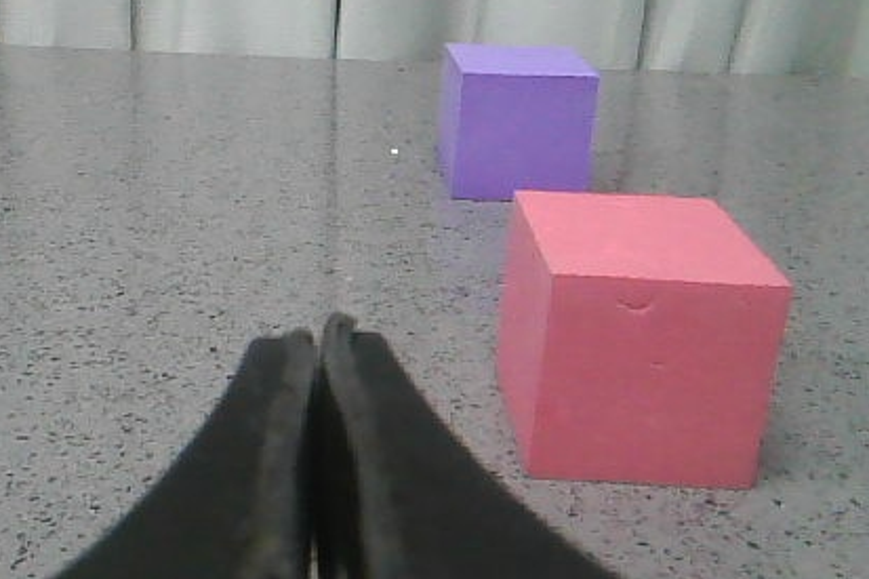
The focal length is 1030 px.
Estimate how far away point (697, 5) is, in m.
0.71
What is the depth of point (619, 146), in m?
0.56
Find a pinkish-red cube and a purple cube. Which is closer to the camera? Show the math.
Pinkish-red cube: at (640, 335), depth ≈ 26.1 cm
Purple cube: at (516, 118), depth ≈ 45.8 cm
Depths: 26.1 < 45.8
Closer to the camera: pinkish-red cube
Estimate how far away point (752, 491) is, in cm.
27.4
